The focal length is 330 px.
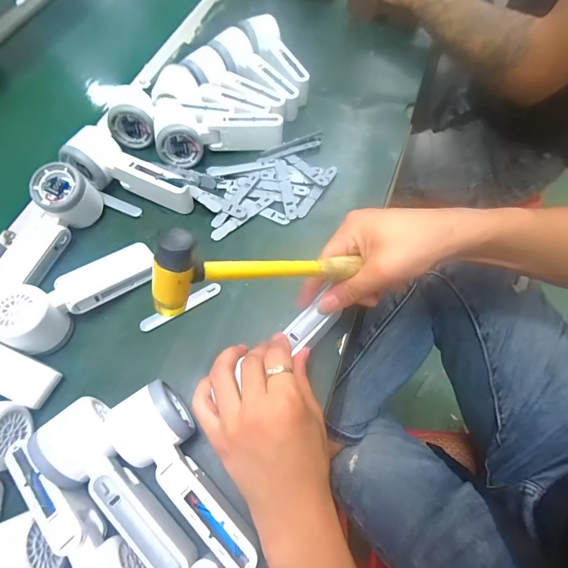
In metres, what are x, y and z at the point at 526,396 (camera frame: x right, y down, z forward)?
(0.295, 0.139, 0.394)

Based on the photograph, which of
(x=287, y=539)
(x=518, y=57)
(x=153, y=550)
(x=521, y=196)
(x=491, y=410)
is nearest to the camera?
(x=287, y=539)

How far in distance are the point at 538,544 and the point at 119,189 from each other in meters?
0.621

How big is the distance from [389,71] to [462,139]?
0.765ft

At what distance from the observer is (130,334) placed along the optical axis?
0.373m

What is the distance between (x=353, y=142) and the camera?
0.495 m

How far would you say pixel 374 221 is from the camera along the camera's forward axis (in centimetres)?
28.6

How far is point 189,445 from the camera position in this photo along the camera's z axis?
28.9cm

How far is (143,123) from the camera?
1.539 ft

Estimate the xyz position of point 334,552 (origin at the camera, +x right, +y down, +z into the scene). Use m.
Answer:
(0.034, 0.181, 0.203)

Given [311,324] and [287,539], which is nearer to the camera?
[287,539]

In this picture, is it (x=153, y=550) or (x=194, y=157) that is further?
(x=194, y=157)

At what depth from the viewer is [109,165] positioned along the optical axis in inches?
16.76

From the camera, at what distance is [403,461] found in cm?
42.5

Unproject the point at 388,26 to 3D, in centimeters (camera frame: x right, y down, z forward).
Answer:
(18.0, -43.8, 63.9)

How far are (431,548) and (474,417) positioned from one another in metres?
0.183

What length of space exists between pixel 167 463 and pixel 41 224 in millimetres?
320

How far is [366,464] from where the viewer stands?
0.425 meters

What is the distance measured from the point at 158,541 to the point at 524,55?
681 millimetres

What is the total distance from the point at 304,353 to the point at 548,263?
240 mm

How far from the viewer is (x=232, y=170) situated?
473mm

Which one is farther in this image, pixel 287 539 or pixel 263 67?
pixel 263 67

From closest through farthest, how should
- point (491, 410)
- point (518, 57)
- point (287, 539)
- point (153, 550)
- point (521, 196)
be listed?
point (287, 539) < point (153, 550) < point (491, 410) < point (518, 57) < point (521, 196)
